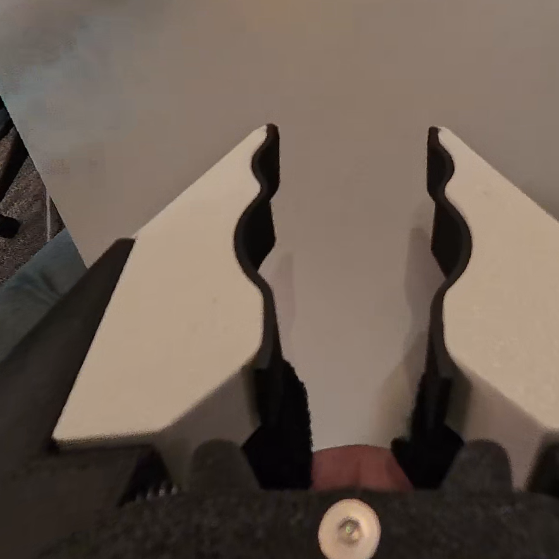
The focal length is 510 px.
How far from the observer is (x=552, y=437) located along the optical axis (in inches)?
2.46

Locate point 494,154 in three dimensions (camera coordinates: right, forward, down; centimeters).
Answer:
(8.3, 18.2, -4.8)

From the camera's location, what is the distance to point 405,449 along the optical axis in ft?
0.53

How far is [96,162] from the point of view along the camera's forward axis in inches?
12.15

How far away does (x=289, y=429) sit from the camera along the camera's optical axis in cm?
18.1

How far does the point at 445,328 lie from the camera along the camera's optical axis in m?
0.07

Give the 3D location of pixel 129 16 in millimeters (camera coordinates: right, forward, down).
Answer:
(-112, 372, -198)

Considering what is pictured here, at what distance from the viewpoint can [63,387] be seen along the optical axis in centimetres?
7.7

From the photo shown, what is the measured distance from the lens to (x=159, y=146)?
0.29 metres

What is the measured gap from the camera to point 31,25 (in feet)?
1.47

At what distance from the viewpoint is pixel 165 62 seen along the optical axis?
322 mm
